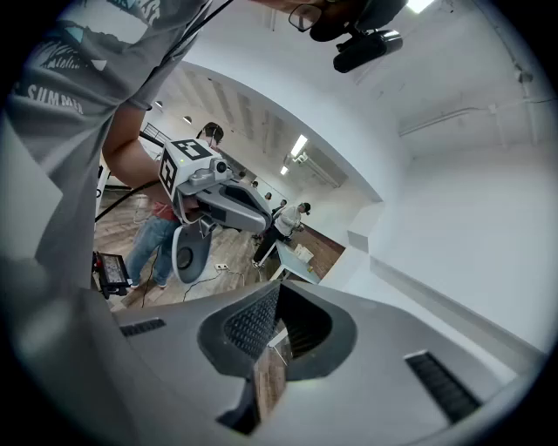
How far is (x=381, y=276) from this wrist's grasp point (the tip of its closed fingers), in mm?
1550

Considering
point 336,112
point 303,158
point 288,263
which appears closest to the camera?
point 336,112

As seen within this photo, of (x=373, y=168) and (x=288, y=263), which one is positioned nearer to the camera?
(x=373, y=168)

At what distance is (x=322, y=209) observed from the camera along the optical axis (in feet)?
10.450

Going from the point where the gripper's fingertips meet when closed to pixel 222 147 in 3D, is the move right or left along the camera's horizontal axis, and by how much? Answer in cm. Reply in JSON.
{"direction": "left", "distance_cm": 238.4}

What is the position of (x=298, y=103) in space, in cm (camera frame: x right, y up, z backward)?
(18.5, 113.7, -102.7)

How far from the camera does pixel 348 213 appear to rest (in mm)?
2153

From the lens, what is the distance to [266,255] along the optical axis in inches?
107.02

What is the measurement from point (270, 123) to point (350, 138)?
316.9 centimetres

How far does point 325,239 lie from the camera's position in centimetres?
247.2

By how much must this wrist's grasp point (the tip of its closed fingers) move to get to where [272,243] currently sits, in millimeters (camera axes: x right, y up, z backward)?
(-143, -438, -2630)

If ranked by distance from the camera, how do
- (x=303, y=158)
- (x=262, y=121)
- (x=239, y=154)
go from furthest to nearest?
1. (x=239, y=154)
2. (x=262, y=121)
3. (x=303, y=158)

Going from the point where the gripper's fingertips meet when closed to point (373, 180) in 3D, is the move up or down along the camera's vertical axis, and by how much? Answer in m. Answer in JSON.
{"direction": "up", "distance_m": 0.484}

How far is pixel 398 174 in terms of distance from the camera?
1.269 metres

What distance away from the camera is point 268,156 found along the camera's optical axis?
5.163 meters

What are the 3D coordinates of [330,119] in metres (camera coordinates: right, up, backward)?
(0.514, 1.008, -1.087)

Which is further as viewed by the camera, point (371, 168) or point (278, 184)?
point (278, 184)

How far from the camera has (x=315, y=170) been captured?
10.428 ft

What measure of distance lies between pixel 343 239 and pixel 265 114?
380.5 centimetres

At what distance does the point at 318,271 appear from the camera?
2.079m

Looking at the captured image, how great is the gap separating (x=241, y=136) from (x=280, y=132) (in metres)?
2.236

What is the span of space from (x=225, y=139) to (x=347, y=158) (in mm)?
5459

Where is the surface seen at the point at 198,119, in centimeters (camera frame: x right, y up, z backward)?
(-349.2, 432.5, -432.6)

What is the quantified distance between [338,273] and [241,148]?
557.6 centimetres

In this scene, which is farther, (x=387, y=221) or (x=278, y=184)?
(x=278, y=184)

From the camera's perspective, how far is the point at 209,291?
1.319m

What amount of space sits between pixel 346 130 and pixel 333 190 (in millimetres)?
2293
